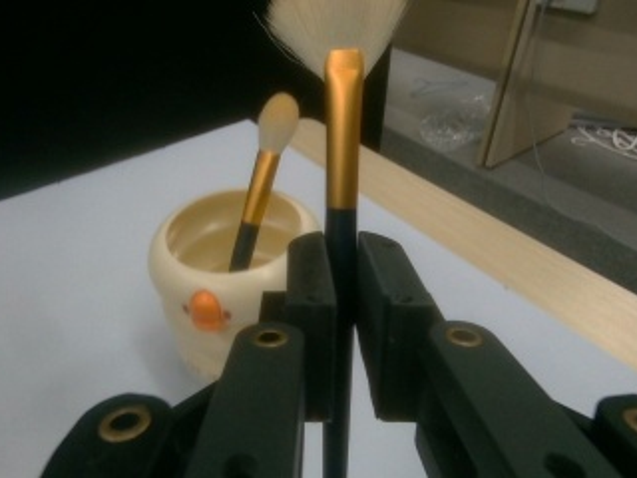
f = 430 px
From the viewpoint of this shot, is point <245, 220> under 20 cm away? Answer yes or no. No.
